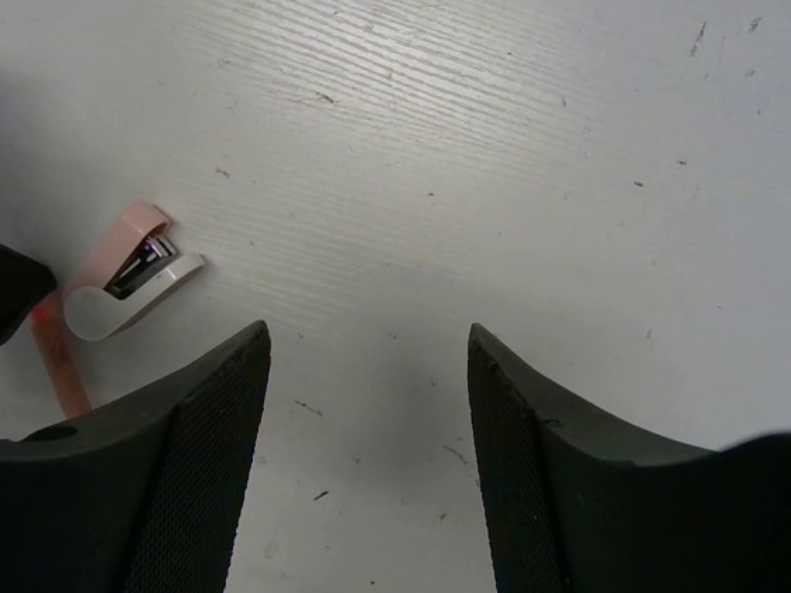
Let's figure out how wide the small stapler seen at (x=133, y=268) is. 37 millimetres
What's the end-to-end length of the small stapler seen at (x=133, y=268)? 60 millimetres
From the camera, how far is the small stapler seen at (x=133, y=268)? 258 millimetres
